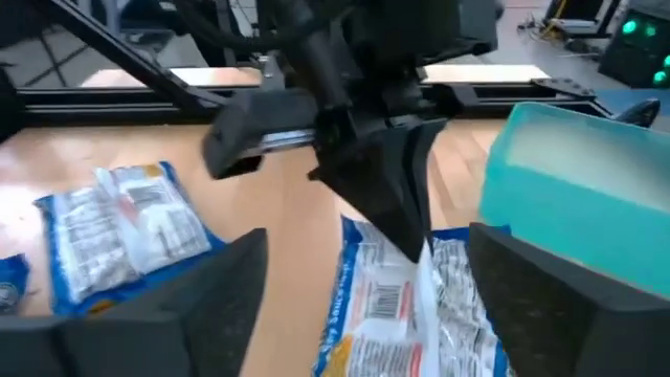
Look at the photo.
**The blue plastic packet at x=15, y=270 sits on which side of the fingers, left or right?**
left

